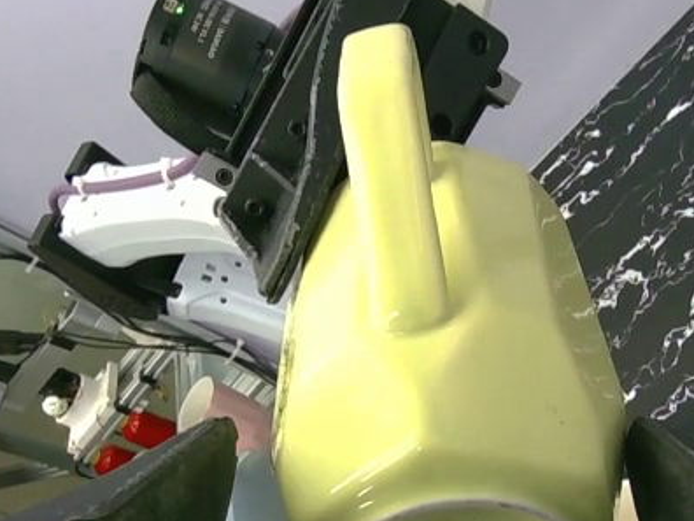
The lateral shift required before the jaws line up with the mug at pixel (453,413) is 0.4 cm to the right.
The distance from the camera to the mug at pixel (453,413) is 11.4 cm.
